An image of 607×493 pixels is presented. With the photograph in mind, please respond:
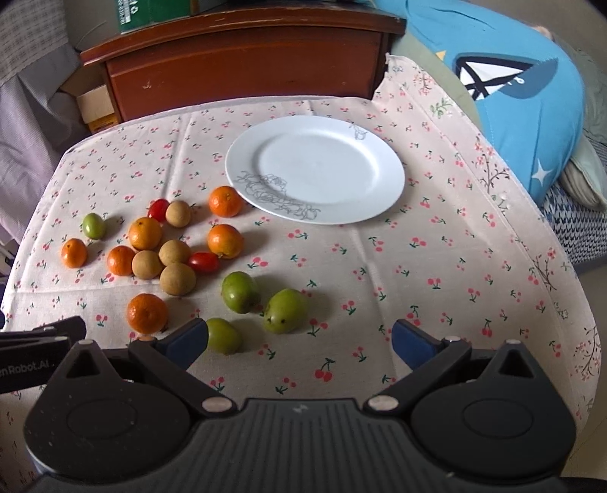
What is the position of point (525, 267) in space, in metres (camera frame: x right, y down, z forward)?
(0.232, 0.013, 0.220)

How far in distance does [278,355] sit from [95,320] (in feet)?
0.567

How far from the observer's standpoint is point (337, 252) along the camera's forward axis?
25.5 centimetres

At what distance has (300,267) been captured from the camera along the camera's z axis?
0.798 feet

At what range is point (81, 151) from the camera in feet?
1.163

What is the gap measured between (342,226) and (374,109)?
26.9 centimetres

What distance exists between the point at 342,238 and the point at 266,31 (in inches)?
12.62

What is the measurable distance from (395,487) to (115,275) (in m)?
0.282

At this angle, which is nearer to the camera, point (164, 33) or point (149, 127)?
point (164, 33)

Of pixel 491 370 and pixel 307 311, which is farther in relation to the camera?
pixel 307 311

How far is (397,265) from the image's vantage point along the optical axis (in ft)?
0.811

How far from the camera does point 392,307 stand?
0.733ft

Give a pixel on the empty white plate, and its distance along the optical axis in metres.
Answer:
(315,167), 0.315 metres

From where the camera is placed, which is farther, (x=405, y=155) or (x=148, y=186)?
(x=405, y=155)

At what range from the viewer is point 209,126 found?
0.371 meters

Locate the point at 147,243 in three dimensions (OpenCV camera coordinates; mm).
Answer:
(-141, -10, 234)

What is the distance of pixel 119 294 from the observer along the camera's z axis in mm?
221

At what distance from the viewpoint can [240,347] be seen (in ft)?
0.661
